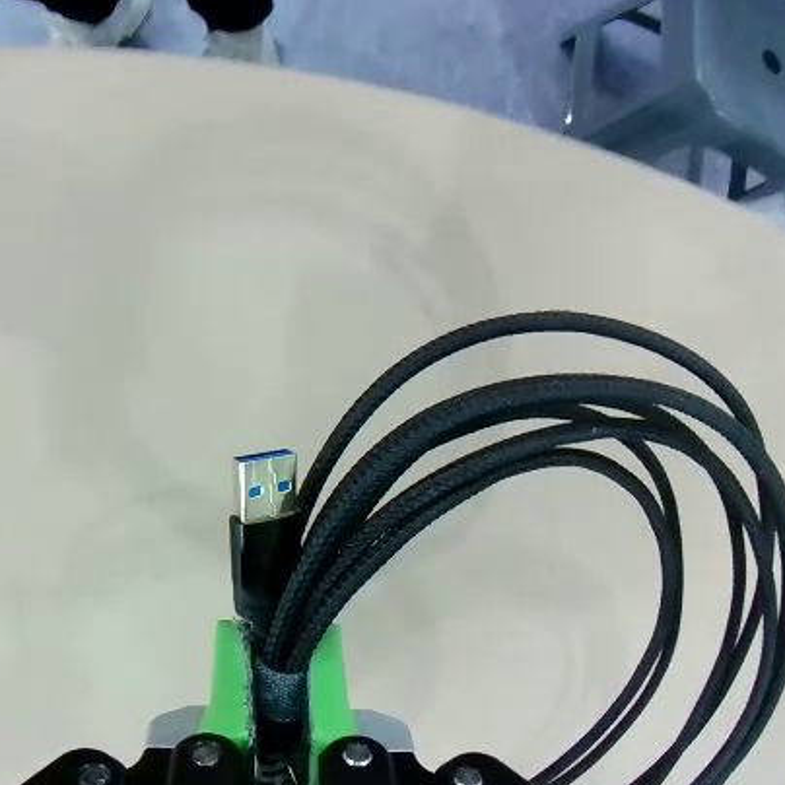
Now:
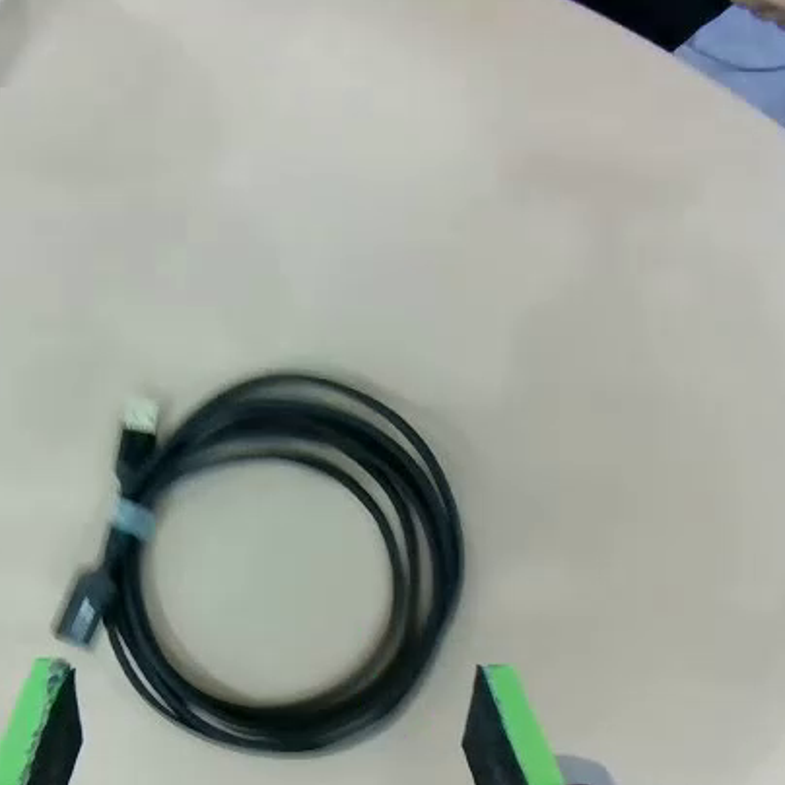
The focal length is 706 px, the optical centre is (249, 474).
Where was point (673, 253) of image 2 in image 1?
out of view
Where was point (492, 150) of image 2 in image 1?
out of view
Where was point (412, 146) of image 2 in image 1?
out of view
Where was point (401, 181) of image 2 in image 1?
out of view
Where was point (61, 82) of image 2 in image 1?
out of view
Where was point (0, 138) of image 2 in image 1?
out of view
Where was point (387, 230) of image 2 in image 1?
out of view
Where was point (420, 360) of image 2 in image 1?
out of view
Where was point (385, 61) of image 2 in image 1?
out of view
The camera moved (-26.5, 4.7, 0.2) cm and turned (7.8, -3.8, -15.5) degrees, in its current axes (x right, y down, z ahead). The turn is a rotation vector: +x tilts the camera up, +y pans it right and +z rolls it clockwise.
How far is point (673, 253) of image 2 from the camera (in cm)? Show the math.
In image 1: out of view, so can't triangulate
Depth ≈ 26.1 cm
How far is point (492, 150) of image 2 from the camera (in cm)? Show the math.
In image 1: out of view, so can't triangulate
Depth ≈ 27.0 cm
